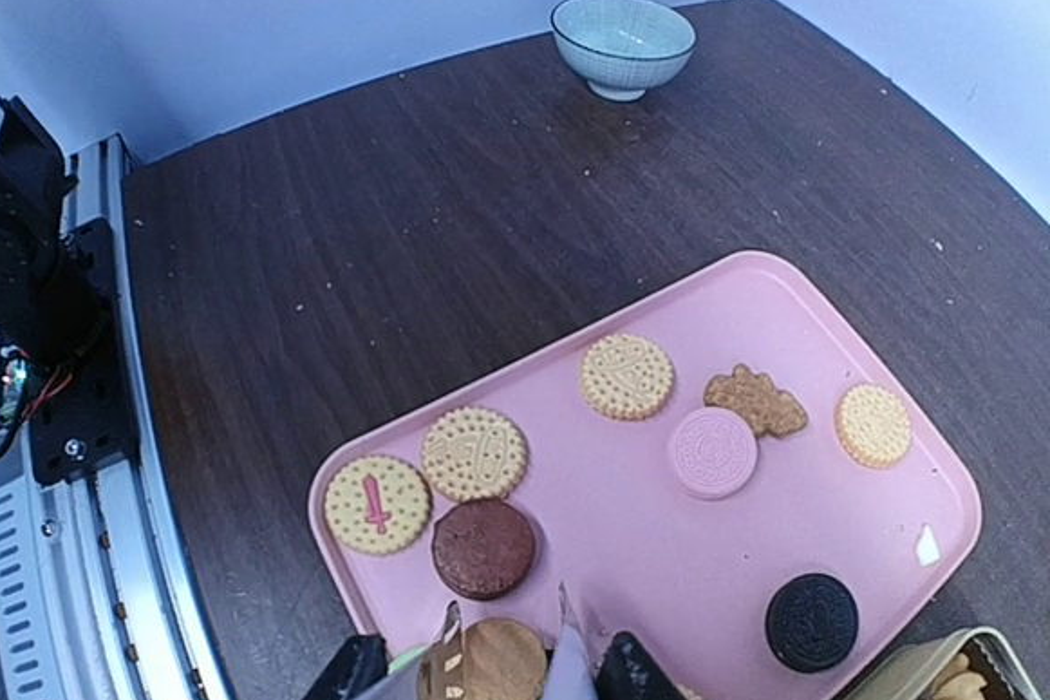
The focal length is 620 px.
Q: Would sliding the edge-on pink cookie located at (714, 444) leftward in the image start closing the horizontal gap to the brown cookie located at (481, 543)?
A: yes
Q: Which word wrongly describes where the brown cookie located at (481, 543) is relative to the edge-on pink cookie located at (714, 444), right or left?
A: right
